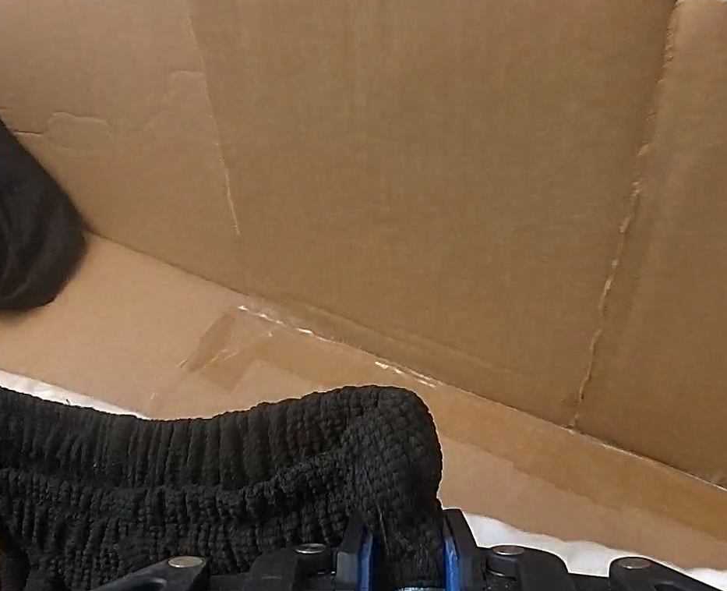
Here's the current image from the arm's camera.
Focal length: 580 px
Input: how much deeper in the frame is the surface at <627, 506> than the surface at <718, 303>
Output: 0.051 metres
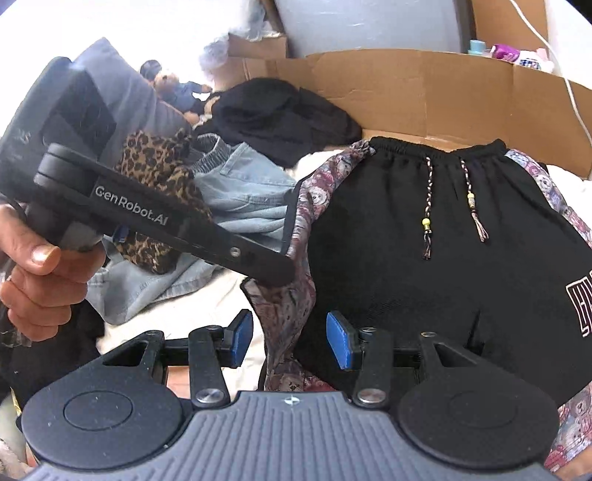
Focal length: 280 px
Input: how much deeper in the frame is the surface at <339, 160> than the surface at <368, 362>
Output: 0.378 metres
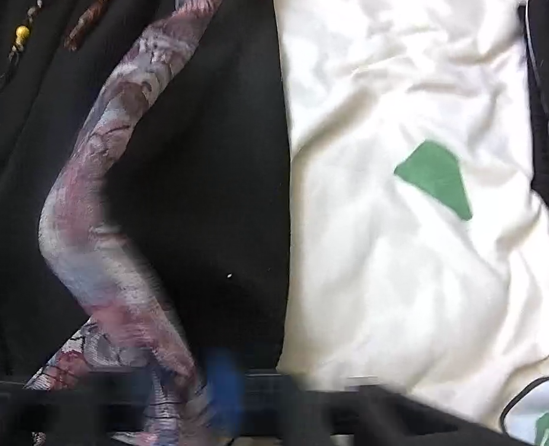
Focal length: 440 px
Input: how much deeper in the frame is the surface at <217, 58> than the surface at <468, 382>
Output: 0.069 metres
